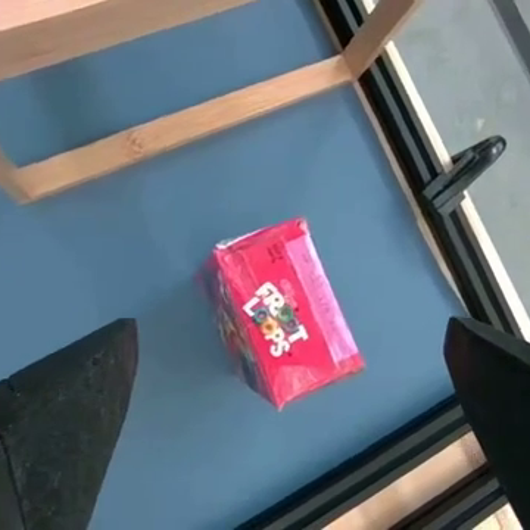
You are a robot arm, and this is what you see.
<question>What's the forward offset of the red box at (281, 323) from the fingertips along the tool axis? Measure in millimeters.</question>
<answer>84</answer>
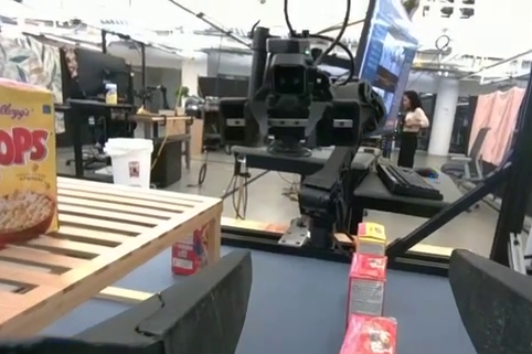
<question>What's the forward offset of the red box at (366, 275) from the fingertips along the tool axis? Measure in millimeters.</question>
<answer>259</answer>
